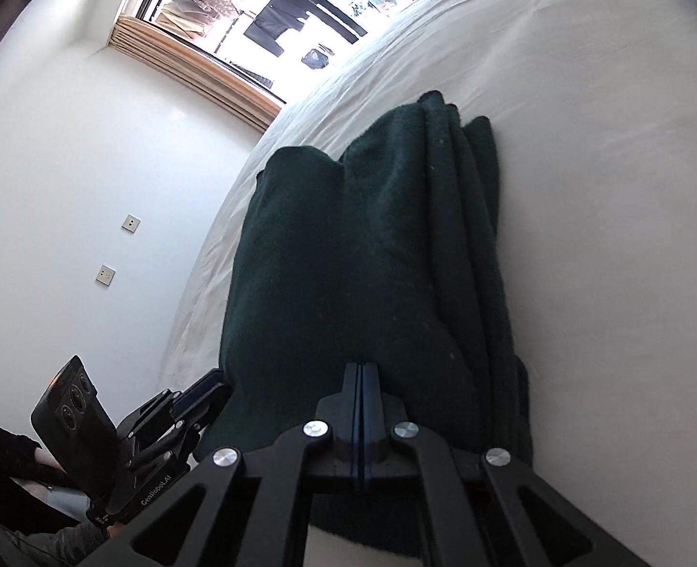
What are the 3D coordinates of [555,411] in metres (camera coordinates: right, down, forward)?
(0.067, 0.042, 0.073)

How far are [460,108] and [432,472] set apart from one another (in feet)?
0.731

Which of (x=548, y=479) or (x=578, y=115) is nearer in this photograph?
(x=548, y=479)

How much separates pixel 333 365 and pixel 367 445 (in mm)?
61

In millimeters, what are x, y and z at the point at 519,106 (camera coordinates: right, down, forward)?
(103, -111, 138)

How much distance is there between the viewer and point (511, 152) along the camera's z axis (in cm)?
13.1

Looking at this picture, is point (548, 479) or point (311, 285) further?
point (311, 285)

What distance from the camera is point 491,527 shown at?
4.6cm

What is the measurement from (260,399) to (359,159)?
0.160 metres

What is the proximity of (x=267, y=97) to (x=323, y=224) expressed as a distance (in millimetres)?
2378

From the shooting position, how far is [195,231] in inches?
59.93

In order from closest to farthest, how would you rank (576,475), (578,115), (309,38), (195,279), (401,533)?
1. (576,475)
2. (401,533)
3. (578,115)
4. (195,279)
5. (309,38)

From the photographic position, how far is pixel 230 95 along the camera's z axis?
6.079 ft

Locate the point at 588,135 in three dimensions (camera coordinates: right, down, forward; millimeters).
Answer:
(115, -74, 96)

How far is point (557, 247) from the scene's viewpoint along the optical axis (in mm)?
96

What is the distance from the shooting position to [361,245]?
0.478 feet

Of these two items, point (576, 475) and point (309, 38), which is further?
point (309, 38)

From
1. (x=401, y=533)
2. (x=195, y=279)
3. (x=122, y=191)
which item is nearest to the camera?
(x=401, y=533)

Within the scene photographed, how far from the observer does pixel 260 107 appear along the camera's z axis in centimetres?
199.9

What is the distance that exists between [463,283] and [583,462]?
81mm

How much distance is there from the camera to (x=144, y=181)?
1353mm

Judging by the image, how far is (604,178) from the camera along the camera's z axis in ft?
0.280

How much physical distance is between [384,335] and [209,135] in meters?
2.212
